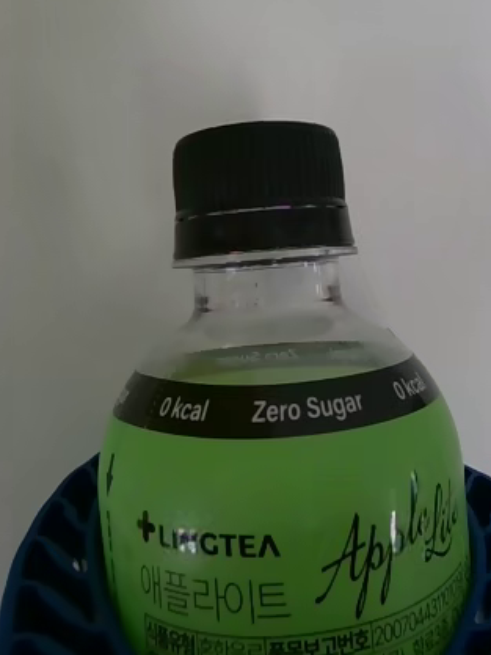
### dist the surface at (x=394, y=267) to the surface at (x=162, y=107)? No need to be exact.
Roughly 0.08 m

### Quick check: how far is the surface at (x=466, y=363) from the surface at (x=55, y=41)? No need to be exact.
Roughly 0.14 m

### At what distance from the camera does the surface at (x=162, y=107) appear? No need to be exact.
Roughly 0.16 m

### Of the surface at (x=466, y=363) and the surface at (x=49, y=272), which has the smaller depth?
The surface at (x=49, y=272)

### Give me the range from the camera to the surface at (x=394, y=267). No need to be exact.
Roughly 0.17 m

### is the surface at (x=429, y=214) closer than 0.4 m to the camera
Yes

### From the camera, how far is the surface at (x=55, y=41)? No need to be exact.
Roughly 0.15 m

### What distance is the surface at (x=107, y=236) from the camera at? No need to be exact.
Roughly 0.16 m

